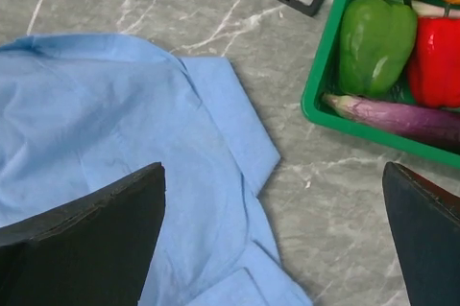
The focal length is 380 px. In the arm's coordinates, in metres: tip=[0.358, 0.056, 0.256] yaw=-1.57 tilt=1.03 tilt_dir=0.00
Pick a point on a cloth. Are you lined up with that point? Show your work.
Cloth: pixel (75, 111)
Going straight down, the gripper lands at: (281, 179)
Error right in the picture ≈ -0.209 m
Error up in the picture ≈ 0.066 m
Picture right, in the arm's axes = (cos(yaw), sin(yaw)) = (cos(-1.57), sin(-1.57)) = (0.001, -1.000)
Picture up, in the arm's axes = (-sin(yaw), cos(yaw)) = (1.000, 0.001)
Move = error right · picture right + error up · picture up = -0.209 · (0.001, -1.000) + 0.066 · (1.000, 0.001) = (0.066, 0.209) m
Target = tip + move = (0.358, 0.056) + (0.066, 0.209) = (0.424, 0.265) m
Distance to move = √(0.066² + 0.209²) = 0.219 m
Lined up (within 0.02 m)? 0.219 ≥ 0.02, so no
